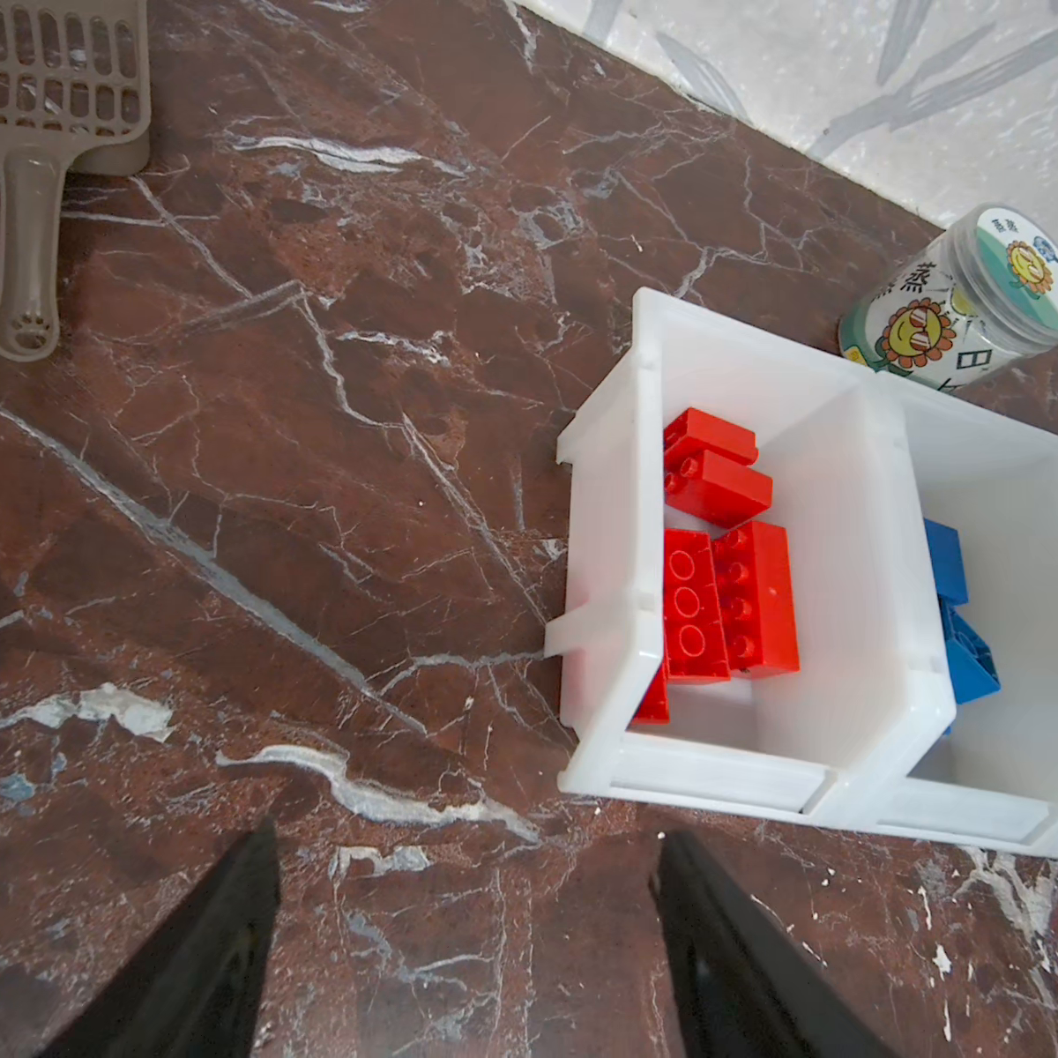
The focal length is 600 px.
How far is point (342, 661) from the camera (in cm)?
23.8
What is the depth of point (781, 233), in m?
0.415
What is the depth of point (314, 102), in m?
0.328
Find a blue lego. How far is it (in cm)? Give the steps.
Pixel: (960, 592)
Endpoints: (940, 524), (954, 604)
Size in the image = √((954 − 940)² + (604 − 524)²) = 81 px
Physical size ≈ 4.0 cm
Distance = focal length × physical size ÷ size in the image = 600 × 4.0 ÷ 81 = 29.6 cm
